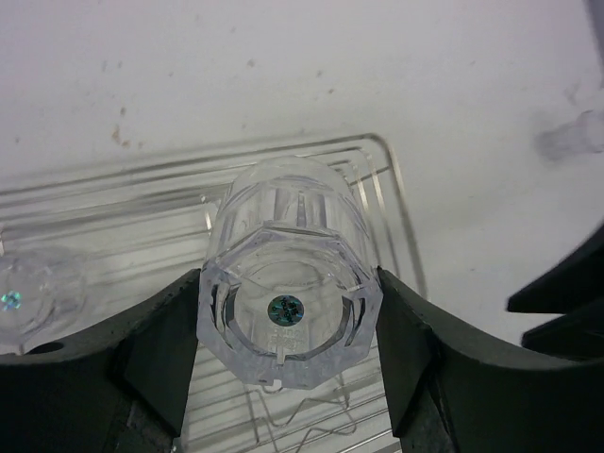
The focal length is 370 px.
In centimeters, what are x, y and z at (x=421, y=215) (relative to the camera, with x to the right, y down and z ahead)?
(15.8, -1.9, 51.3)

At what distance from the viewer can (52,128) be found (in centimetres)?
38.8

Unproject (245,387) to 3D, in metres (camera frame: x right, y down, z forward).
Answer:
(-0.071, 0.181, 0.419)

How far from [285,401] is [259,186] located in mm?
355

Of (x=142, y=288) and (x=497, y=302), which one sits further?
(x=497, y=302)

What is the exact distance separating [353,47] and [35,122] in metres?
0.397

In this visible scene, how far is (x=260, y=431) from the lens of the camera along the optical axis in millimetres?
419

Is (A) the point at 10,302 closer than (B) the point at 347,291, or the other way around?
(B) the point at 347,291

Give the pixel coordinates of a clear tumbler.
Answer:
(288, 226)

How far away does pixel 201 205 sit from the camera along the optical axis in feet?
1.398

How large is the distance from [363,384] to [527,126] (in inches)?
18.74

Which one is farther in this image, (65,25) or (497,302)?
(497,302)

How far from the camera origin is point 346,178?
0.485m

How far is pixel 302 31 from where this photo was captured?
486 millimetres

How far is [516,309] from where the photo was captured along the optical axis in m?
0.272

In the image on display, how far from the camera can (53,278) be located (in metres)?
0.286

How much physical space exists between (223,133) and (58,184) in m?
0.185

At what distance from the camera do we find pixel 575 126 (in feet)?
1.724
